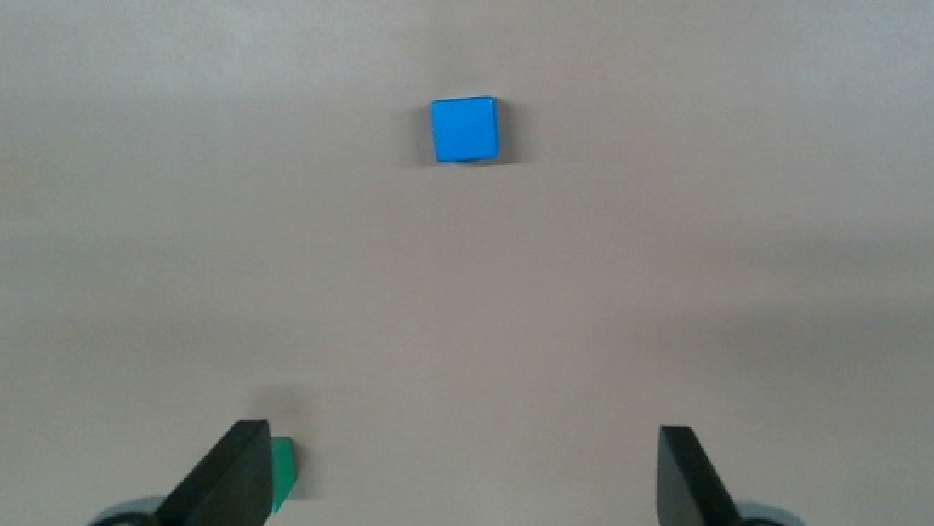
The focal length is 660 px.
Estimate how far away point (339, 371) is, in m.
0.610
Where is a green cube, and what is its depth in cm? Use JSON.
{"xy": [284, 474], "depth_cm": 59.3}
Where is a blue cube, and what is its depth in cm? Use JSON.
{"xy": [463, 128], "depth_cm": 52.5}
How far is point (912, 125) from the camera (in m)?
0.556
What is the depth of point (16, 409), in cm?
62.8
